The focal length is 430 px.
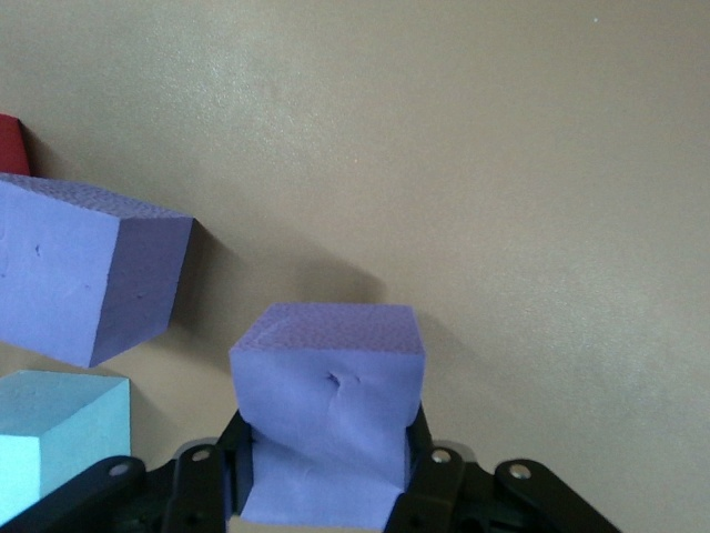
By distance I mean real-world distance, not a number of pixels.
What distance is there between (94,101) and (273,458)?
18.6 centimetres

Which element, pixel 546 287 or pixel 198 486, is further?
pixel 546 287

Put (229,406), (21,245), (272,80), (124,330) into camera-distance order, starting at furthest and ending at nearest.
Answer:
(229,406) > (272,80) > (124,330) > (21,245)

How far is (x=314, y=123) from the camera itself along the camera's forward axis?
0.201 metres

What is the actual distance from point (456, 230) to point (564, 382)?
93 millimetres

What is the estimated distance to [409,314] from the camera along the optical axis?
6.53 inches

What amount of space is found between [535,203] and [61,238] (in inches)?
7.73

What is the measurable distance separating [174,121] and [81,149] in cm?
4.9

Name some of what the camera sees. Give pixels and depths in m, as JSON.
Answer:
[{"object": "purple block", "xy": [328, 404], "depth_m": 0.130}, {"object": "light blue block", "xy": [53, 439], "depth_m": 0.173}]

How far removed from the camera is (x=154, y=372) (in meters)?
0.223

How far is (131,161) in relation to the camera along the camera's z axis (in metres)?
0.208

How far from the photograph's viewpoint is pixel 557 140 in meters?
0.196

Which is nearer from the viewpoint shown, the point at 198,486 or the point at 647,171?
the point at 198,486

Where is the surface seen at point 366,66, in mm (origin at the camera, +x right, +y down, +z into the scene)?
(4, -94, 196)

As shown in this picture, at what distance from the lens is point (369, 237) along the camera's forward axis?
0.207 metres

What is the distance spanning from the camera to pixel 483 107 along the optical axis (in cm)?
19.6

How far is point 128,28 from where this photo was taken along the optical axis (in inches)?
7.85

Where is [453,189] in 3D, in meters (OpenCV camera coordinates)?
(0.044, -0.038, 0.202)
